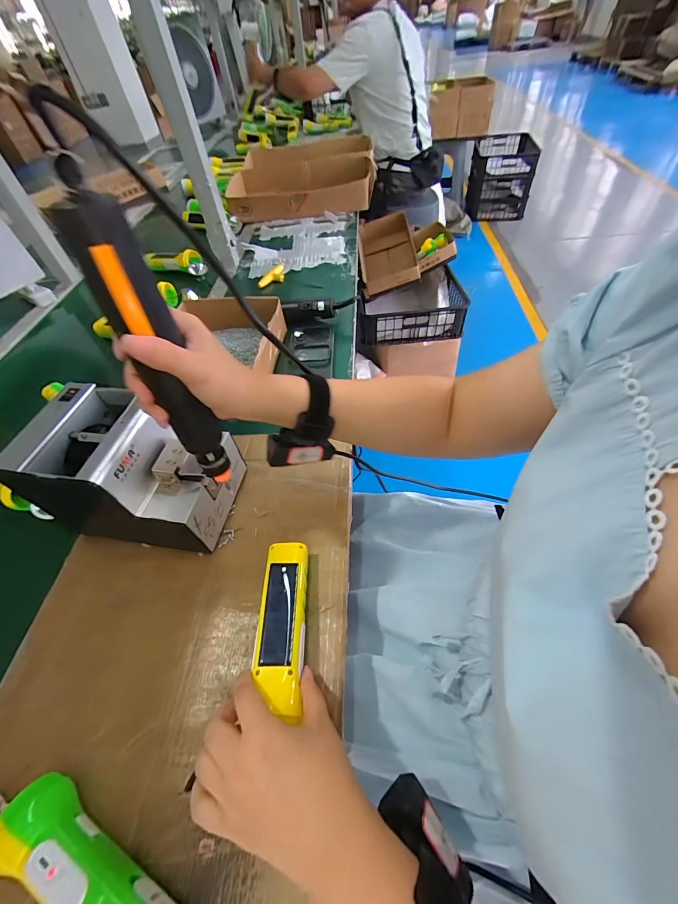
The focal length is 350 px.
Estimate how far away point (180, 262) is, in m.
0.865
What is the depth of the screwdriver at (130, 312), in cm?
27.2
